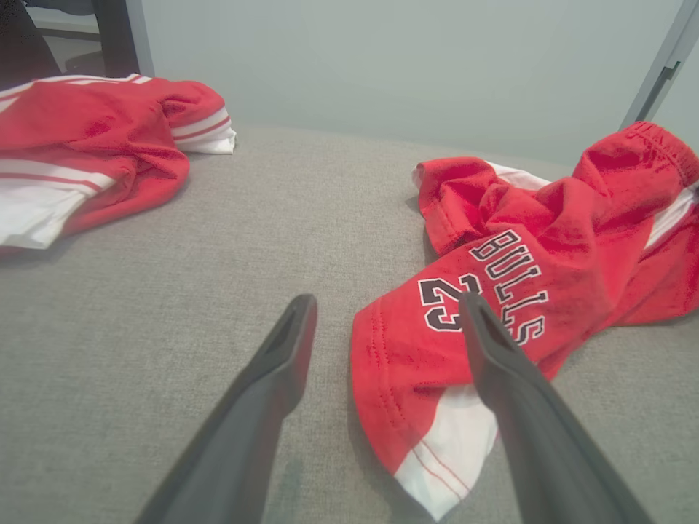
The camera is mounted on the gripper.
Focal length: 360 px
Q1. Can you tell if the shorts @ <569, 211> is closer to the camera than the surface at <352, 121>? Return a boolean.
A1. true

Q2. Does the surface at <560, 486> appear deeper in the image than the surface at <459, 72>? Return a boolean.
A2. false

Q3. Can you see whether the surface at <244, 349> or the surface at <134, 43> is farther from the camera?
A3. the surface at <134, 43>

Q4. Distance of the surface at <286, 65> from camera < 30 cm? Return a boolean.
A4. false

